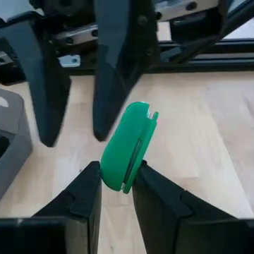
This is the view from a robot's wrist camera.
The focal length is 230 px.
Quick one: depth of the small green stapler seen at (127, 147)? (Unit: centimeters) 9cm
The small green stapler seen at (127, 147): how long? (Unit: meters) 0.04m
